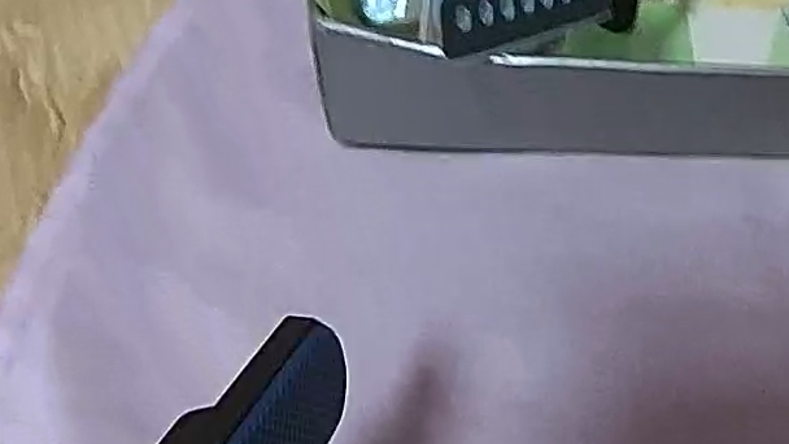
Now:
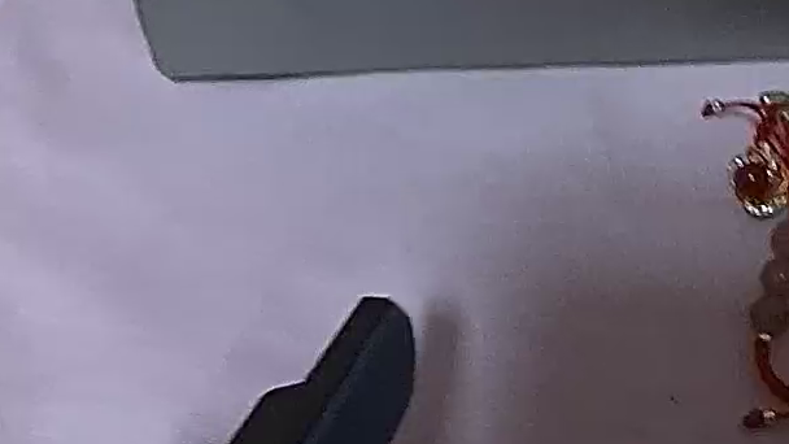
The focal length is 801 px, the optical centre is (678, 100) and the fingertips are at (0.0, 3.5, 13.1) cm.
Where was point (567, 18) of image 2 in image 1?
[720, 113]
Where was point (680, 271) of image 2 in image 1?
out of view
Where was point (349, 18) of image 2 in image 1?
[523, 102]
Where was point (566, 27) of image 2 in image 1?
[719, 121]
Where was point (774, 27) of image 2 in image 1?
out of view
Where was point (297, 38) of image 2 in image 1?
[472, 116]
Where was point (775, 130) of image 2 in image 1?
out of view
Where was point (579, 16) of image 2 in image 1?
[731, 111]
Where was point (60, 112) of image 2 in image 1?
[229, 164]
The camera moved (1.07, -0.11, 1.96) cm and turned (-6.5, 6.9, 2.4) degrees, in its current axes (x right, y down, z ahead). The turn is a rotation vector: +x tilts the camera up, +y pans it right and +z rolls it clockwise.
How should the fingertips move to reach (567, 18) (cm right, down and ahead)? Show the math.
In image 1: (720, 113)
Lens distortion: small
Corrected for the turn = (720, 113) rotated by (6.5, -6.9, -2.4) degrees = (622, 22)
Disparity in x = 622 - 567 = 55 px
Pixels from centre = 622 - 678 = -56 px
Depth = (focal length * move right - pixels from centre * move ahead) / disparity = (801 * 1.07 - (-56) * 1.96) / 55 = (857.07 - (-109.76)) / 55 = 966.83 / 55 = 17.6 cm
Right of the camera = (x - centre x) * depth / focal length = (567 - 678) * 17.6 / 801 = -2.4 cm
Down from the camera = (y - centre y) * depth / focal length = (18 - 100) * 17.6 / 801 = -1.8 cm
From the fingertips = (right, down, depth) - fingertips = (-2.4, -1.8, 17.6) - (0.0, 3.5, 13.1) = (-2.4, -5.3, 4.5) cm
Is that point where the fingertips would close? no
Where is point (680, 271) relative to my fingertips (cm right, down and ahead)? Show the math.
In image 1: out of view, so can't triangulate
Depth by eye ~ 15.2 cm
Right of the camera = (x - centre x) * depth / focal length = (680 - 678) * 15.2 / 801 = 0.0 cm
Down from the camera = (y - centre y) * depth / focal length = (271 - 100) * 15.2 / 801 = 3.2 cm
From the fingertips = (right, down, depth) - fingertips = (0.0, 3.2, 15.2) - (0.0, 3.5, 13.1) = (0.0, -0.3, 2.1) cm
Is that point where the fingertips would close? no
